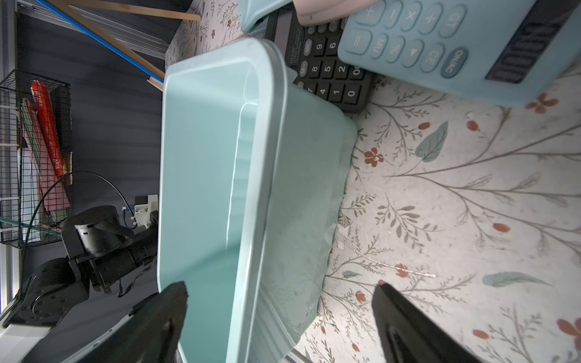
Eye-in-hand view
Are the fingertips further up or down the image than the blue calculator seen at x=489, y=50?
down
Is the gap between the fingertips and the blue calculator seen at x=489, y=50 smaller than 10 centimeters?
no
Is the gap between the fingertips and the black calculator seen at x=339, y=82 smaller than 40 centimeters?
yes
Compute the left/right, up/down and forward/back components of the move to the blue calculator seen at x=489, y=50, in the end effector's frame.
right: 13.0 centimeters / up: 9.7 centimeters / forward: 8.7 centimeters
